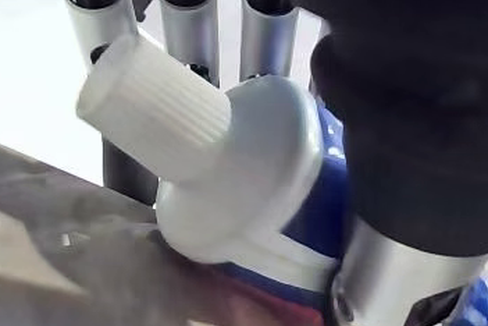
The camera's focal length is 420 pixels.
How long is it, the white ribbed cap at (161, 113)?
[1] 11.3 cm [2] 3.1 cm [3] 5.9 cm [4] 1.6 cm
[2]

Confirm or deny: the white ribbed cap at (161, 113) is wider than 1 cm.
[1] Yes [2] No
[1]

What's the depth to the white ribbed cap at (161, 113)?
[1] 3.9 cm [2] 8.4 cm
[2]

